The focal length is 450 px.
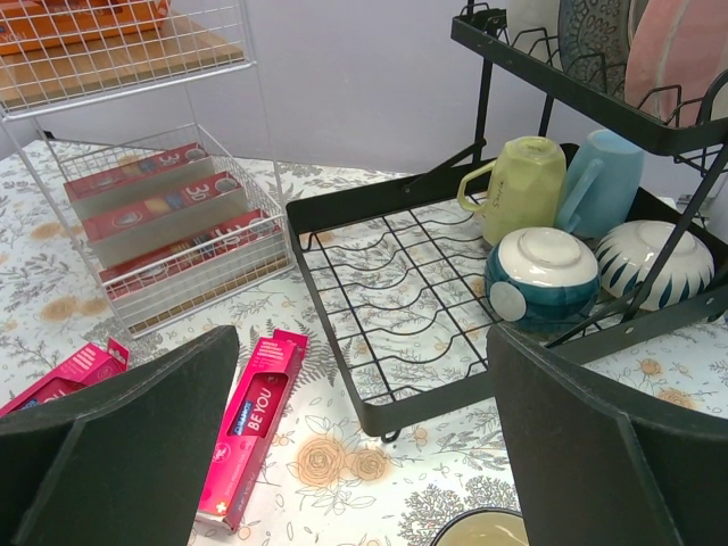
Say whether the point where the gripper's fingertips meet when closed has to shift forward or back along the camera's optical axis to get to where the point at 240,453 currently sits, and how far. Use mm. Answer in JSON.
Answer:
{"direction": "forward", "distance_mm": 194}

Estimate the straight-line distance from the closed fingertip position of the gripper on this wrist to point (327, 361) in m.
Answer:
0.307

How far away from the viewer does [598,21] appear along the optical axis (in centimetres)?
29.8

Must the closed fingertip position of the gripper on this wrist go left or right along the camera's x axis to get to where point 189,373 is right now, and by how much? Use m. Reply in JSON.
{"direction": "left", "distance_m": 0.041}

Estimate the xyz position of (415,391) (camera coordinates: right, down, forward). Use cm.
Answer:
(4.8, 10.5, 41.4)

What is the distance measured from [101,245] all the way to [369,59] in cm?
42.5

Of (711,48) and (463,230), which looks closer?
(711,48)

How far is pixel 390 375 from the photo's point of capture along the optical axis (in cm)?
42.7

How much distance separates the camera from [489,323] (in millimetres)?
451

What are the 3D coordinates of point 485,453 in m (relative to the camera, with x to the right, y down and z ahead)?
(0.101, 0.146, 0.372)

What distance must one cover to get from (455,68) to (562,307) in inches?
14.53

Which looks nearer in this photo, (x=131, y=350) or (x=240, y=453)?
(x=240, y=453)

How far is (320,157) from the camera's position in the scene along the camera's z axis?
0.741 m

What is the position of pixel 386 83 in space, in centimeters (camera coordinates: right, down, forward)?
(3.1, -27.9, 63.8)

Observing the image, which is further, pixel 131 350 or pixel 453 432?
pixel 131 350

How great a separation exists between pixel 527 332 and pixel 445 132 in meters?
0.350

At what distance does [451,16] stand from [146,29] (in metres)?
0.358

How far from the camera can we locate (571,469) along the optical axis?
0.287 ft

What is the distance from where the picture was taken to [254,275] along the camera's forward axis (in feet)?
1.739

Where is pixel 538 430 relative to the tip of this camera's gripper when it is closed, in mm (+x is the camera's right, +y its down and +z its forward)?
(42, 17, -45)

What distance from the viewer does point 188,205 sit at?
56.5 cm

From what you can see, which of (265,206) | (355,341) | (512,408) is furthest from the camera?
(265,206)

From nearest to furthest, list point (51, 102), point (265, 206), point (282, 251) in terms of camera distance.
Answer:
point (51, 102)
point (282, 251)
point (265, 206)

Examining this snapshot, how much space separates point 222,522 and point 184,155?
0.521 metres

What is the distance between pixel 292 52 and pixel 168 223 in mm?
310

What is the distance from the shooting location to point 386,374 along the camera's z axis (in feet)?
1.406

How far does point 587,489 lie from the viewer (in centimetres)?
8.1
